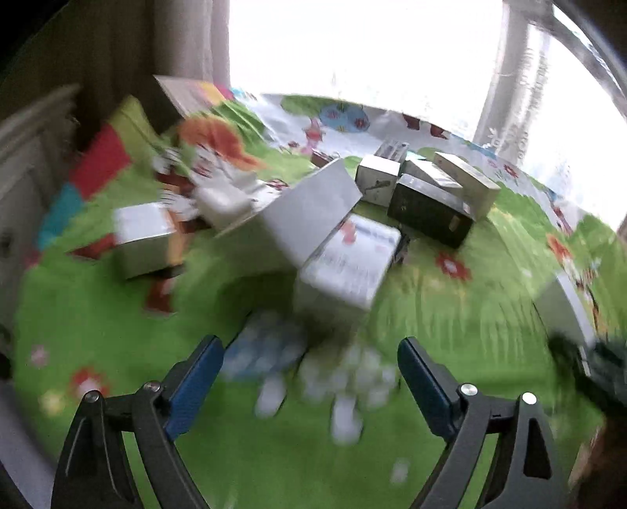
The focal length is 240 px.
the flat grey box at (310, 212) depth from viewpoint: 12.9 centimeters.
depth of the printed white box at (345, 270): 12.6 centimeters.
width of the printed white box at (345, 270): 3.9 centimeters.
